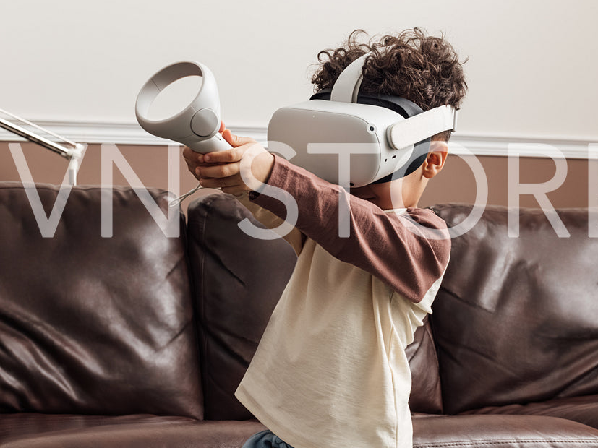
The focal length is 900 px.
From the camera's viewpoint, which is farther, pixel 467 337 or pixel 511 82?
pixel 511 82

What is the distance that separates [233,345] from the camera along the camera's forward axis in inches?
78.1

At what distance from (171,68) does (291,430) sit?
49cm

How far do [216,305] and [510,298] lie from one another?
722mm

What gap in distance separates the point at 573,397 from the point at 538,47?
4.32 feet

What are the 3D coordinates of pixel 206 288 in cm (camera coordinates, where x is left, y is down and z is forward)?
(21, 15, 202)

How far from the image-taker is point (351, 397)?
1126 mm

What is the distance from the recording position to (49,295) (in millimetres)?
1866

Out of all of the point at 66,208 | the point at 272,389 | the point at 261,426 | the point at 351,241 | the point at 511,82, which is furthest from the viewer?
the point at 511,82

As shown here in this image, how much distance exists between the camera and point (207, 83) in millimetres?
873

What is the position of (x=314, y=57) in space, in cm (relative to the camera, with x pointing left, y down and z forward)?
(-5, -51, 278)

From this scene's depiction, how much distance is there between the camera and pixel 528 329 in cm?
219

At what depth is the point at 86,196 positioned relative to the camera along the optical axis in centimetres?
198

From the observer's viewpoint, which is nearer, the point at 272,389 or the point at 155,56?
the point at 272,389

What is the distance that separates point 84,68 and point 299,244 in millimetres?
1529

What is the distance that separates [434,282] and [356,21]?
1.83m

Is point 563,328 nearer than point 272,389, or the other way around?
point 272,389

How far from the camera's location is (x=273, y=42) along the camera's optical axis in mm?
2753

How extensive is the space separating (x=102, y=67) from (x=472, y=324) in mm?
1276

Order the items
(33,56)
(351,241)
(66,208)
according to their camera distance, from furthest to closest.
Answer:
(33,56), (66,208), (351,241)

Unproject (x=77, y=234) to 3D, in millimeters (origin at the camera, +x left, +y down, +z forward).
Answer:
(483, 23, 1934)

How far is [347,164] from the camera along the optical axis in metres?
1.09

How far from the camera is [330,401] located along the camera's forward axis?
1124 mm
